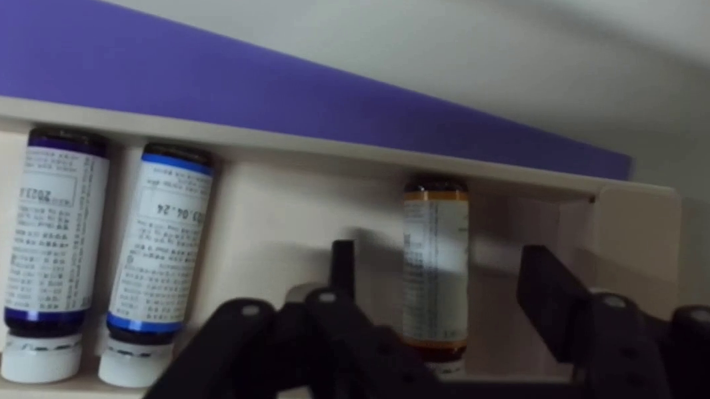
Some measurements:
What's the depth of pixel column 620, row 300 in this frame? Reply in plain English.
4.9 inches or so.
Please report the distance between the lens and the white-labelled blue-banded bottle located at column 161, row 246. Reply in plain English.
Somewhere near 6.3 inches.
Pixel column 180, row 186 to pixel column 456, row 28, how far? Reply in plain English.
I'd say 5.1 inches.
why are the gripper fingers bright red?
They aren't, they're black.
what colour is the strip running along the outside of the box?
Purple
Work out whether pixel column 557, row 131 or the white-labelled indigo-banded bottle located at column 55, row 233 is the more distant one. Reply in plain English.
The farther one is pixel column 557, row 131.
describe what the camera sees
A black gripper is over a pale open box holding several small labelled bottles, with one of them between its fingers.
